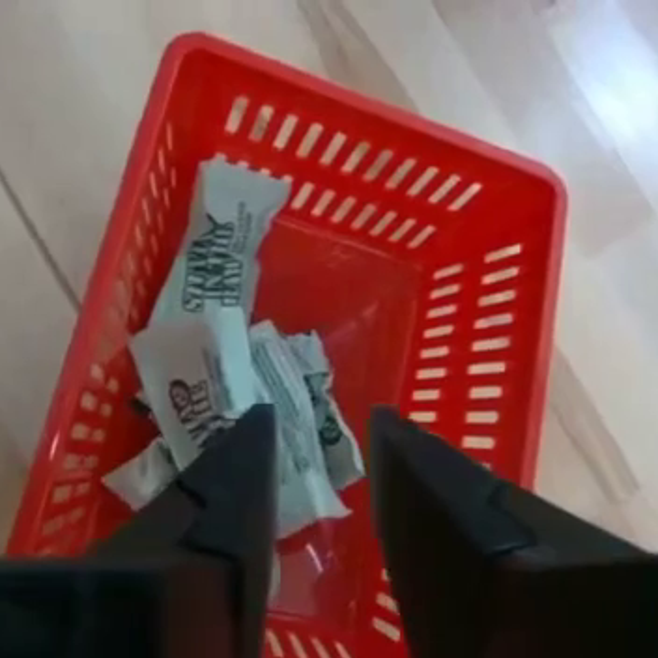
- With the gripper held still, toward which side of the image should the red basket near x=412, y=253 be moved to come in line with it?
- Left
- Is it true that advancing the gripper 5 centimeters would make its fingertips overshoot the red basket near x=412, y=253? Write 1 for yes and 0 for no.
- 0
